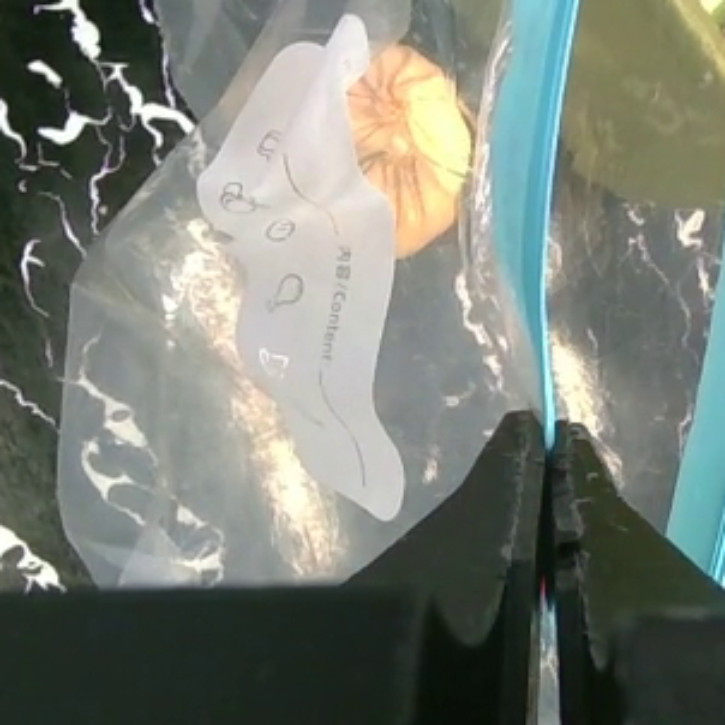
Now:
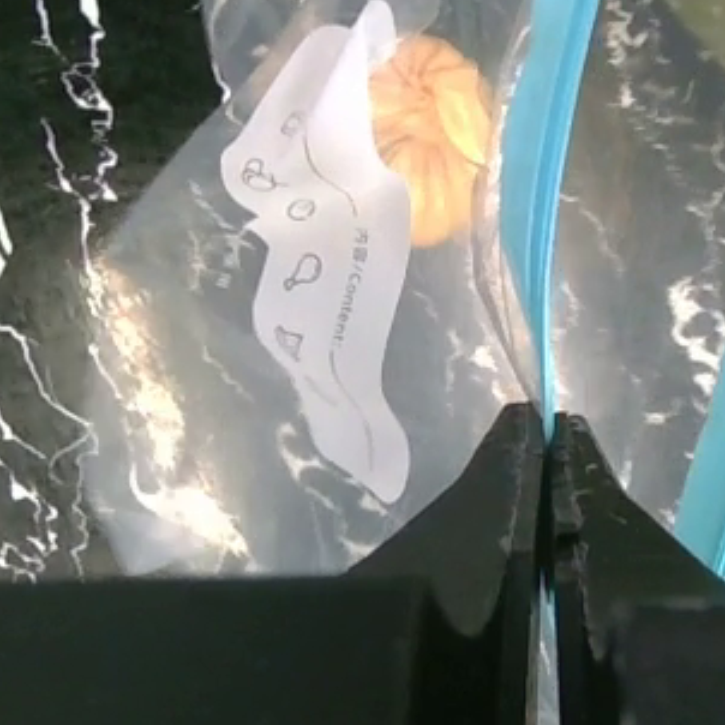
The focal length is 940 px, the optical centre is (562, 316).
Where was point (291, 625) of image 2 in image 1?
on the gripper
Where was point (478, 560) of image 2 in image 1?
on the gripper
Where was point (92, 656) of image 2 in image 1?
on the gripper
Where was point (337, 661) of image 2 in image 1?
on the gripper
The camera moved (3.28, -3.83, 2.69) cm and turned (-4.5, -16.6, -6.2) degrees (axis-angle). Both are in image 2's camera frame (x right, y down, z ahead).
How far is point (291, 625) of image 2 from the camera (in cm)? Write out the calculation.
Same point in image 1: it moves with the camera, so can't triangulate
Depth by eye ≈ 3.4 cm
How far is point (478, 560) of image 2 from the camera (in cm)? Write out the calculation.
Same point in image 1: it moves with the camera, so can't triangulate
Depth by eye ≈ 8.8 cm
